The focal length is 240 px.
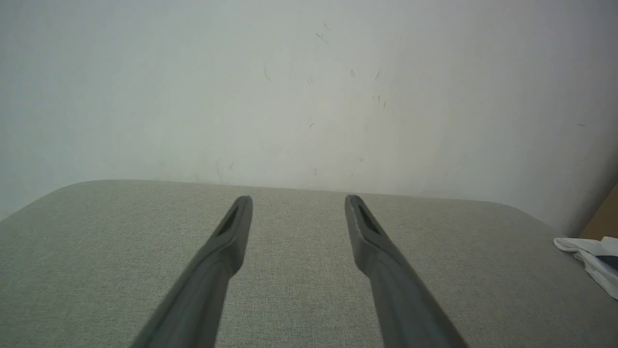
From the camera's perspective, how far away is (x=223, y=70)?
1.814 feet

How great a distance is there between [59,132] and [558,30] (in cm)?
130.7

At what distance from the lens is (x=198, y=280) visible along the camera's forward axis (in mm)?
65

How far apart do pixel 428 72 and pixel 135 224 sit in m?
0.687

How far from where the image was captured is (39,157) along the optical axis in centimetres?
59.5

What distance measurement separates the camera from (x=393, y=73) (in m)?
0.586

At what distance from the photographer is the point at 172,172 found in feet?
2.088

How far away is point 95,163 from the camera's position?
611 mm

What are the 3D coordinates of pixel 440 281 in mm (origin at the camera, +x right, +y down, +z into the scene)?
(172, 148, 302)

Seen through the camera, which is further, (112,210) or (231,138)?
(231,138)

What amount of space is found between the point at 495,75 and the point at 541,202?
0.516 m

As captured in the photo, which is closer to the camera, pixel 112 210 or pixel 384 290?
pixel 384 290

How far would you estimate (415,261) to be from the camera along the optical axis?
330 millimetres

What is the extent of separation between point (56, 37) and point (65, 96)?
0.431 ft

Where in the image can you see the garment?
(592, 256)

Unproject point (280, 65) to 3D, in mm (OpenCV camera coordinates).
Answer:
(-62, -236, 558)

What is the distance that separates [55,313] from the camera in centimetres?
21.3

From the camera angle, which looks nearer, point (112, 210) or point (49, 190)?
point (112, 210)
